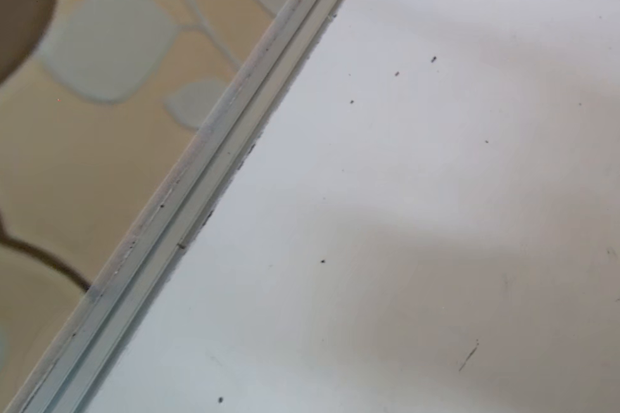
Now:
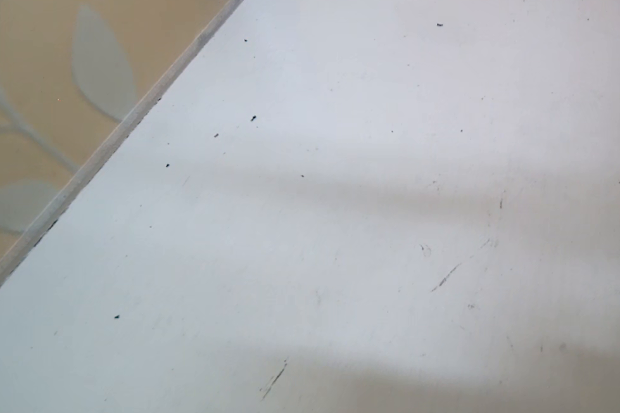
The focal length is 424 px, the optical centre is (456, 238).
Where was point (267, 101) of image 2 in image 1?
[446, 38]
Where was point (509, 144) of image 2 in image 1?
out of view
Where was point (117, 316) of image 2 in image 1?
[323, 260]
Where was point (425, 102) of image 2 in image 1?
[617, 73]
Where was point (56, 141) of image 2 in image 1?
[226, 39]
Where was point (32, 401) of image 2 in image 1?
[260, 326]
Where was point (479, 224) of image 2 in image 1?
out of view
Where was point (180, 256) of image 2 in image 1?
[373, 209]
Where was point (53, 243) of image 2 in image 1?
[254, 169]
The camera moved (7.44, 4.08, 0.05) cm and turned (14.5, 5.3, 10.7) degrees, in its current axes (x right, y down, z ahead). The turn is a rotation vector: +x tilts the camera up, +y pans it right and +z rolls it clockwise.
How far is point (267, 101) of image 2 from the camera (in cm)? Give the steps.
In image 1: (446, 38)
Lens distortion: small, but non-square pixels can throw off triangulation
Estimated depth ≈ 26.6 cm
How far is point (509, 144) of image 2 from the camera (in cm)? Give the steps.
In image 1: out of view, so can't triangulate
Estimated depth ≈ 23.7 cm
